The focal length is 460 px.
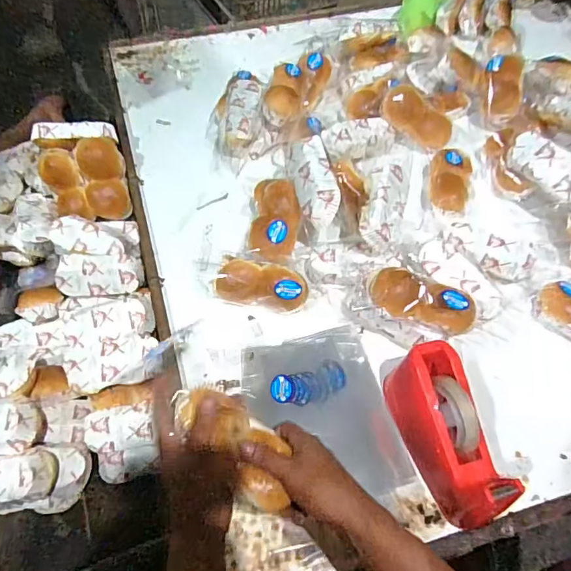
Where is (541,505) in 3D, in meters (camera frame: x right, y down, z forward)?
(0.314, 0.271, 0.567)

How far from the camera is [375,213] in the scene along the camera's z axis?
692mm

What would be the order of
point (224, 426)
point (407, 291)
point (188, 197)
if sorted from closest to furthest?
point (224, 426), point (407, 291), point (188, 197)

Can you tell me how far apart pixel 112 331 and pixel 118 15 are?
120.6 cm

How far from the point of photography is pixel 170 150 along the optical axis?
3.032 feet

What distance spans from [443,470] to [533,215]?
511 millimetres

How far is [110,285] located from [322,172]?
384mm

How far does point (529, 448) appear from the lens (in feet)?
2.009

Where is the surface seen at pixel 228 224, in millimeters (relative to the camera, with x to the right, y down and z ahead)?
(-100, -104, 809)

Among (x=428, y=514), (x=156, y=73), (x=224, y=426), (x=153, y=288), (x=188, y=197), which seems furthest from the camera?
(x=156, y=73)

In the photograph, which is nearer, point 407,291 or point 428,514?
point 428,514

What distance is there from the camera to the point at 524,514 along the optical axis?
21.70 inches

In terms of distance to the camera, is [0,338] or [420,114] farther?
[420,114]

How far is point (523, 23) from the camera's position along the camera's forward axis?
1.389m

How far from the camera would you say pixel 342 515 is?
0.390 metres

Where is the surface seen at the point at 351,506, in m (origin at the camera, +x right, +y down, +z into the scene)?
(0.058, 0.192, 0.394)

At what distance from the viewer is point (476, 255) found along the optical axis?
0.733 metres

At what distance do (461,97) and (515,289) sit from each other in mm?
482

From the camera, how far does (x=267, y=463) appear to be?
0.428m

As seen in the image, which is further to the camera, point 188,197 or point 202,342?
point 188,197

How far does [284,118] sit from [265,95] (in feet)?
0.174

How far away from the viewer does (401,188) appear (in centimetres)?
73.3

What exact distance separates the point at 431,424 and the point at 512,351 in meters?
0.222
